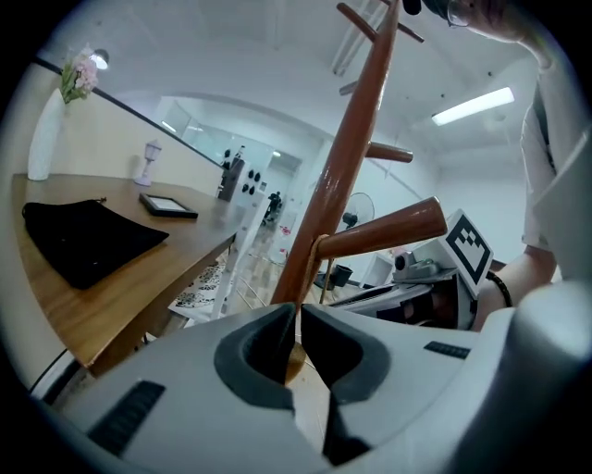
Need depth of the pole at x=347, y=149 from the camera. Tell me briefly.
Maybe 12 cm.
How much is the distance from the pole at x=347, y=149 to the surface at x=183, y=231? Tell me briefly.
Around 29 cm.
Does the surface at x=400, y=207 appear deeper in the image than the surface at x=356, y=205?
yep
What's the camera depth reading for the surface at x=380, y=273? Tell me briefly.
It's about 242 cm away.
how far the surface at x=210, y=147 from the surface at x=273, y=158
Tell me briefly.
Best guess: 189 cm.
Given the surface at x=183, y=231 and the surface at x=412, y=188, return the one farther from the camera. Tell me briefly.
The surface at x=412, y=188 lies farther out.
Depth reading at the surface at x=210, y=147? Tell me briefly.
The camera is 325 cm from the surface at x=210, y=147.
